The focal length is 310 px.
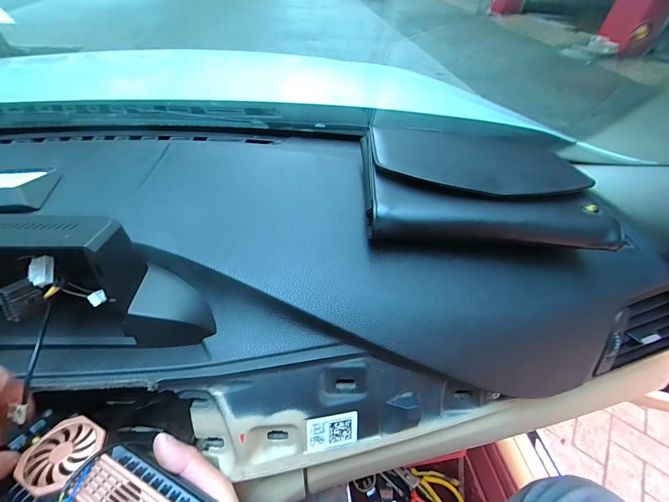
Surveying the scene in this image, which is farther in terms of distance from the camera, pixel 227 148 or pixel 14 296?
pixel 227 148

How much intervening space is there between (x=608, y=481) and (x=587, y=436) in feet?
0.46

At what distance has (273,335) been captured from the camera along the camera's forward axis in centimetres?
26.1

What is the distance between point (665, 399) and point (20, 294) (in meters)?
1.16

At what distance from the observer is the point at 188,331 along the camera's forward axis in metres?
0.25

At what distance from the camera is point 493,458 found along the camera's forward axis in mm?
740

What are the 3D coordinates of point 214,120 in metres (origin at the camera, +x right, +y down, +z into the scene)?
(-0.169, -0.184, 0.443)

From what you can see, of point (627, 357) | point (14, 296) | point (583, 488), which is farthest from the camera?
point (583, 488)

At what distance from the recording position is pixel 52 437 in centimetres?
21.8

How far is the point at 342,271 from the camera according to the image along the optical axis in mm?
280

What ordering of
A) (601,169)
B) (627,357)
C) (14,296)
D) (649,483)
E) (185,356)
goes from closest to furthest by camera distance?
(14,296), (185,356), (627,357), (601,169), (649,483)

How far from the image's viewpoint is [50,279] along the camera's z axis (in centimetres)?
23.1

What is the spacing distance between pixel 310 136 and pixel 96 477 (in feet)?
1.37

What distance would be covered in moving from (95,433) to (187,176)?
0.25m

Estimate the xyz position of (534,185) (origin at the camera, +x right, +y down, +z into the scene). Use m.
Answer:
(0.187, -0.061, 0.292)

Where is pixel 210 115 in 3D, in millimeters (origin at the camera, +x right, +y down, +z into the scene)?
(-173, -189, 439)

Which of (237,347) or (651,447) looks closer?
(237,347)

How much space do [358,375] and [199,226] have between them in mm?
202

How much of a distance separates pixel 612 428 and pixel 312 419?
154.8 centimetres

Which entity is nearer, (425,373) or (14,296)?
(14,296)

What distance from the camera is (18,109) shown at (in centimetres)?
40.4

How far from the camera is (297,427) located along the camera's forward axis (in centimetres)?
25.7

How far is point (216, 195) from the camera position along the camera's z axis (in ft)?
1.10
